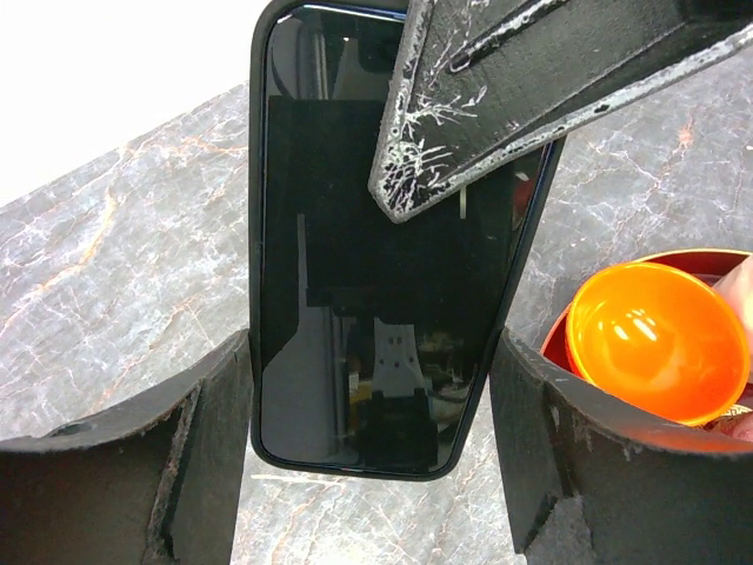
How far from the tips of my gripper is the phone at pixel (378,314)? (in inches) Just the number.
0.8

